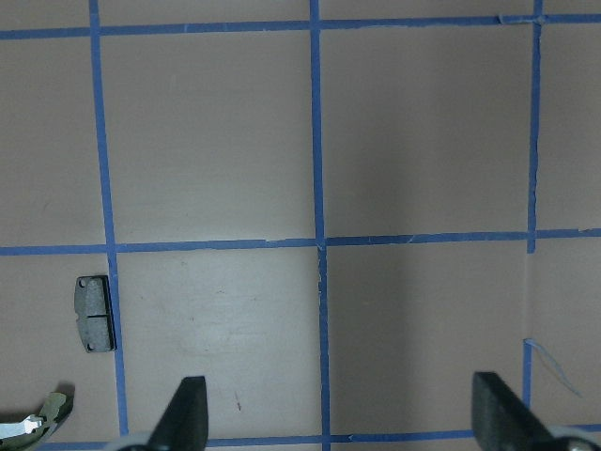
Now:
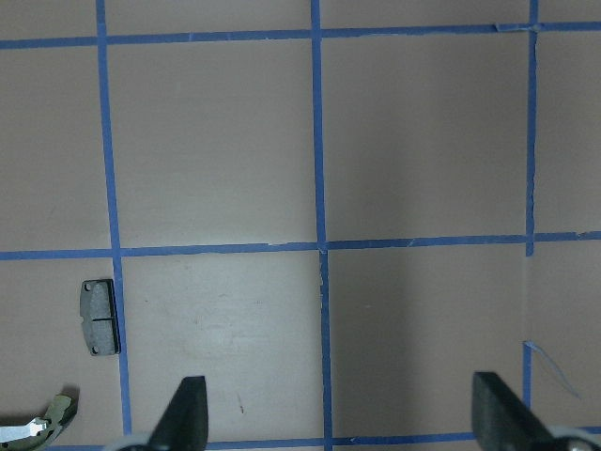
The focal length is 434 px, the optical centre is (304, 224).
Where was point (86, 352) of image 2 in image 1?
[81, 349]
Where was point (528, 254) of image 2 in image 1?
[529, 251]
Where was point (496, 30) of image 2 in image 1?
[499, 22]
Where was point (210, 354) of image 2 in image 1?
[207, 351]
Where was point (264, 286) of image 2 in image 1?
[261, 282]
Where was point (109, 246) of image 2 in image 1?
[104, 242]
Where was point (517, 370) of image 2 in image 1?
[518, 369]
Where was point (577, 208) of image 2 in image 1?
[579, 204]
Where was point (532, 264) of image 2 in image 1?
[534, 261]
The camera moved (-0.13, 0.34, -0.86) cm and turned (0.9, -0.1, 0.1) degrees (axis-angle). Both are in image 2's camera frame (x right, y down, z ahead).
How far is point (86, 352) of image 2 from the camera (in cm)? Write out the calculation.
In image 1: (81, 349)
Lens distortion: small
With the camera's turn undone = (81, 349) rotated by (-0.9, 0.1, -0.1) degrees = (81, 357)
Shift in x = 81 - 86 = -5 px, too small to triangulate
Depth by eye ≈ 51.6 cm
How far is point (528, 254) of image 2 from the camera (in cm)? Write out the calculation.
In image 1: (529, 251)
Lens distortion: small
With the camera's turn undone = (529, 251) rotated by (-0.9, 0.1, -0.1) degrees = (530, 257)
Shift in y = 257 - 254 = 3 px, too small to triangulate
Depth by eye ≈ 51.1 cm
